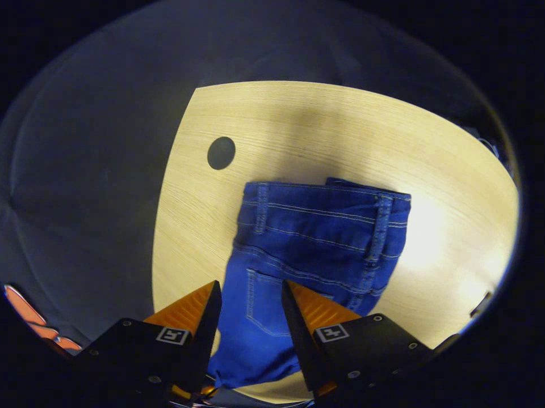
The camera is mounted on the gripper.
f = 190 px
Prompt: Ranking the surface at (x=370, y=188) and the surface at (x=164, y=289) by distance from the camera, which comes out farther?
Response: The surface at (x=164, y=289)

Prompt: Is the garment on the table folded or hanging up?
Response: The garment is folded and lying on the table.

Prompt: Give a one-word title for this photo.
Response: Jeans

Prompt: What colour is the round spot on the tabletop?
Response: Black or dark grey

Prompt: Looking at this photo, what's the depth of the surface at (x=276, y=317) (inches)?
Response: 8 in

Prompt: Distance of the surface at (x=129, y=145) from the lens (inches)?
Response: 8 in

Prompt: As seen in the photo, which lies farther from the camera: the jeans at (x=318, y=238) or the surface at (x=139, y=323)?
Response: The jeans at (x=318, y=238)

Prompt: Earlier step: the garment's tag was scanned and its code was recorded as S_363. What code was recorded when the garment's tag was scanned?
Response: The recorded code was S_363.

